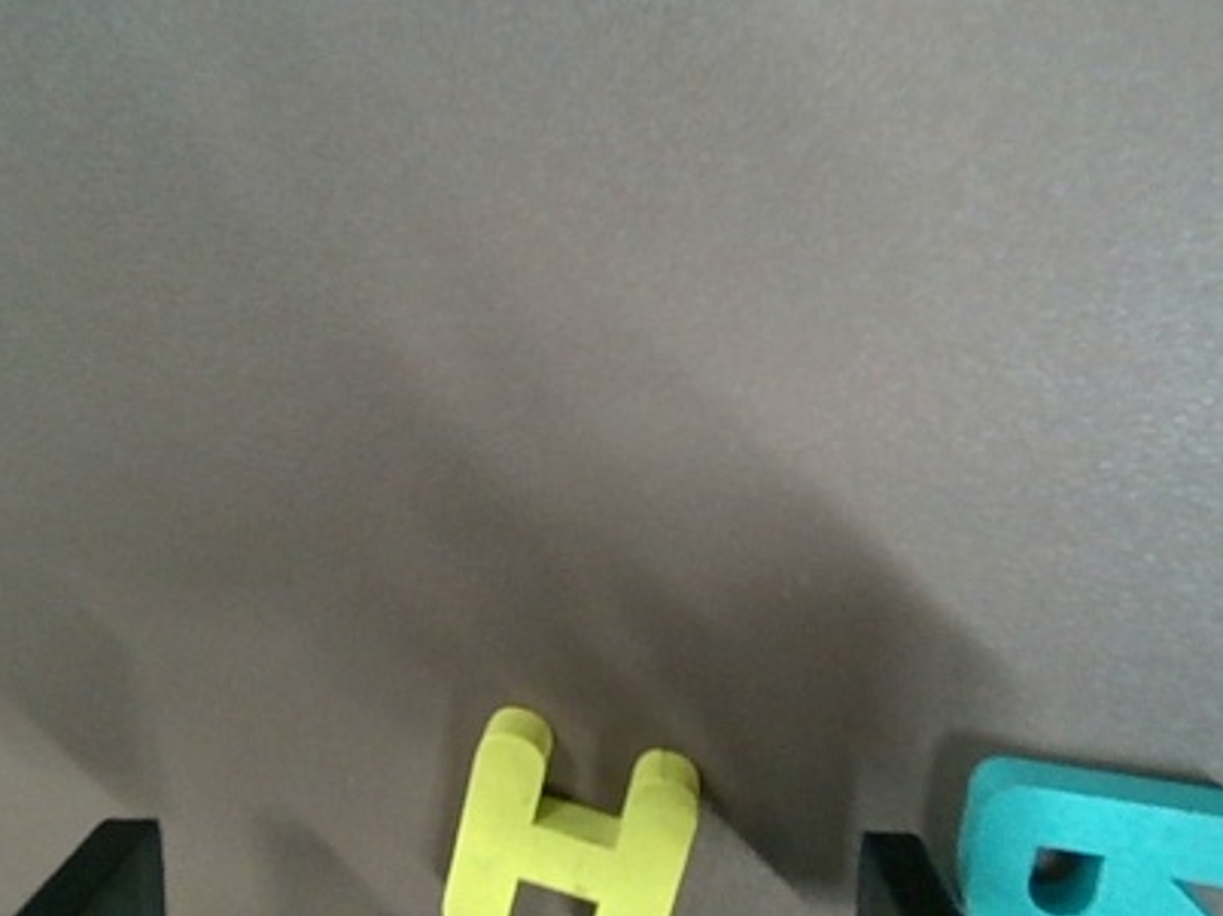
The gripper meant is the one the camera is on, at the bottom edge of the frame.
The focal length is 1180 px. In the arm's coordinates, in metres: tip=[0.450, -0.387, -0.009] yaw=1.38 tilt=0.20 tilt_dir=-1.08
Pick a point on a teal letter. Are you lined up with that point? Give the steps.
Teal letter: pixel (1148, 838)
Going straight down, the gripper lands at: (513, 888)
Offset right in the picture ≈ 0.080 m
Offset up in the picture ≈ 0.018 m
Picture right, in the arm's axes = (cos(yaw), sin(yaw)) = (cos(1.38), sin(1.38)) = (0.190, 0.982)
Picture up, in the arm's axes = (-sin(yaw), cos(yaw)) = (-0.982, 0.190)
Move = offset right × picture right + offset up × picture up = 0.080 × (0.190, 0.982) + 0.018 × (-0.982, 0.190) = (-0.002, 0.082) m
Goal = tip + move = (0.450, -0.387) + (-0.002, 0.082) = (0.448, -0.305) m
Length of the move = √((-0.002)² + 0.082²) = 0.082 m
Lined up (within 0.02 m)? 0.082 ≥ 0.02, so no
